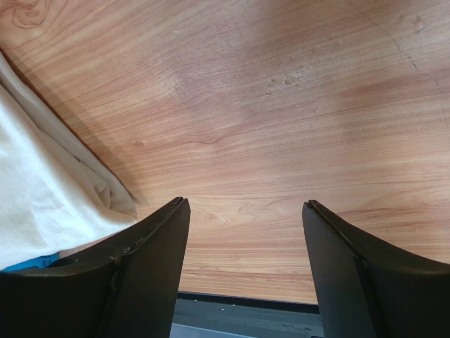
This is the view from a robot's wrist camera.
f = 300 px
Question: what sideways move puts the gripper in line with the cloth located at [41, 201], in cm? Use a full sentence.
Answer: Centering the tool tip on the cloth located at [41, 201] calls for a sideways translation of 17.2 centimetres to the left.

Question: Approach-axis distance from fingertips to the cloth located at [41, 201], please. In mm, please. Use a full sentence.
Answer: To be level with the cloth located at [41, 201], the gripper must still advance 56 millimetres.

